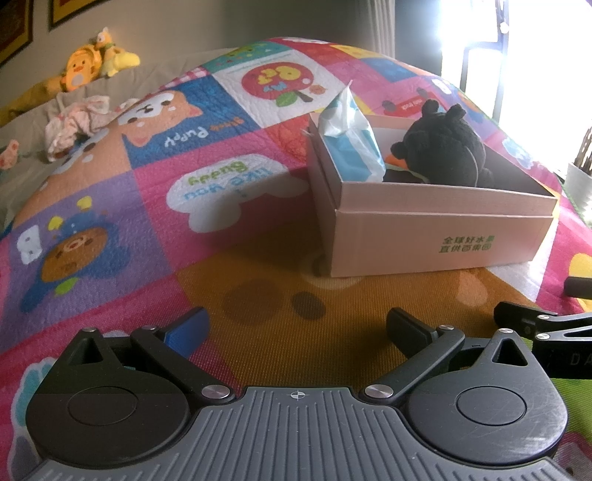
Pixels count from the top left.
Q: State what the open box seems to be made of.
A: Cardboard
Q: How far is point [178, 87] located from the black plush toy seen at [443, 148]?
A: Measured in 3D, the distance from point [178, 87] to the black plush toy seen at [443, 148] is 44.5 cm.
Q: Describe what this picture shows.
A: A gripper is in front of a colourful, cartoon-patterned cloth, on which an open pink box holds a dark plush toy and a blue-and-white packet, with more soft toys in the background.
